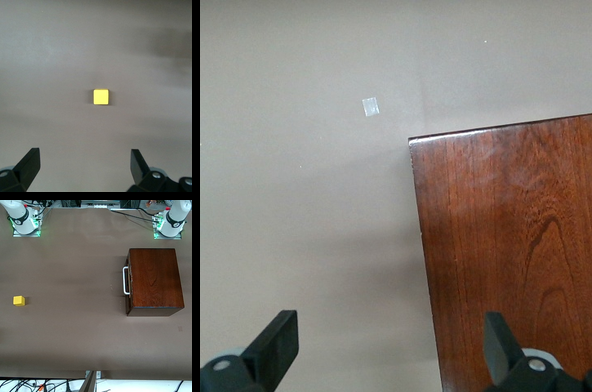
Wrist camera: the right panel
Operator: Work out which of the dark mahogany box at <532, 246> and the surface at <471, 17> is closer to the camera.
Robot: Pretty sure it's the dark mahogany box at <532, 246>.
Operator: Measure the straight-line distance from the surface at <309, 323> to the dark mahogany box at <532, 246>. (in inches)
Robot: I get 17.7 in.
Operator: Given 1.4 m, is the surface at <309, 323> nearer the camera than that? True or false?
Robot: true
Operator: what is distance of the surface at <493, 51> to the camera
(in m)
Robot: The depth is 0.543 m.
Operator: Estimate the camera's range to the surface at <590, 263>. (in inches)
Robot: Estimated at 14.6 in.
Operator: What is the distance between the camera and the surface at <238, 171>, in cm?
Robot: Close to 58.5 cm.
